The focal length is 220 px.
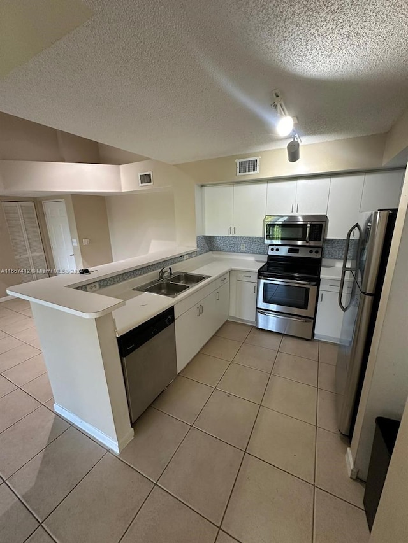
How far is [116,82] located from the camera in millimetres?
1280

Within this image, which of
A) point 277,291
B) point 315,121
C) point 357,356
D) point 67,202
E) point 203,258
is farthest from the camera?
point 67,202

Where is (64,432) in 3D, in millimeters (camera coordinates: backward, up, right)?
(-1759, -1303, -1125)

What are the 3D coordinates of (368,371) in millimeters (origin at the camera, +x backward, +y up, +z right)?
(-1309, -601, 990)

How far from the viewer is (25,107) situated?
5.02ft

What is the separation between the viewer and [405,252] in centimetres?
107

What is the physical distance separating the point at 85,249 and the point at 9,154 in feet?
6.51

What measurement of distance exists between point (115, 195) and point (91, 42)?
3.86 meters

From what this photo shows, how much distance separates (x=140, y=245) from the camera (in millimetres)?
4715

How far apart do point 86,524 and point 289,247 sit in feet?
10.1

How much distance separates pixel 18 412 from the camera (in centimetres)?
196

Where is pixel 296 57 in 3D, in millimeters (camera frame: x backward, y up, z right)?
(-1107, 1089, 469)

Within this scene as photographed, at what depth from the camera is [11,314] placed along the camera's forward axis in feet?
12.7

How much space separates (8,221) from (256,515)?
587 centimetres

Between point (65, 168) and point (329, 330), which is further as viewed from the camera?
point (65, 168)

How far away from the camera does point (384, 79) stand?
4.25 ft

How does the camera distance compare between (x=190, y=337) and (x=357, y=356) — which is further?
(x=190, y=337)

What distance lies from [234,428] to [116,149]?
507cm

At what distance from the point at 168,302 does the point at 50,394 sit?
60.0 inches

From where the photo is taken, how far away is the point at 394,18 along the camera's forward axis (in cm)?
88

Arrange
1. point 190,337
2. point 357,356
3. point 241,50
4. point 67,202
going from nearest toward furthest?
point 241,50 < point 357,356 < point 190,337 < point 67,202

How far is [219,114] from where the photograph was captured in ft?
5.60
